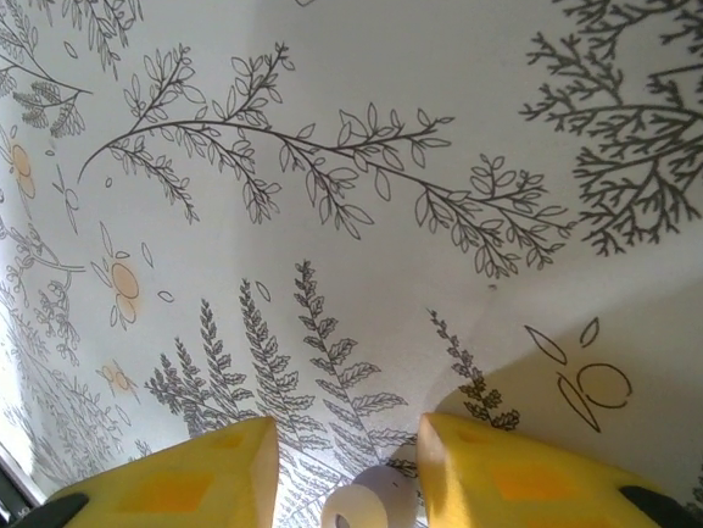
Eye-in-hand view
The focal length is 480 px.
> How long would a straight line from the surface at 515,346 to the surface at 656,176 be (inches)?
1.3
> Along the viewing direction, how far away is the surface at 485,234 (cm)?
7.4
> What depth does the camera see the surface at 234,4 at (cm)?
8.6
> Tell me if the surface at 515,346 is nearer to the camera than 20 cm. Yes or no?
yes
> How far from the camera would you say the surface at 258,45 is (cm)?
8.6
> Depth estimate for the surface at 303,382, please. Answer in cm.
10.9
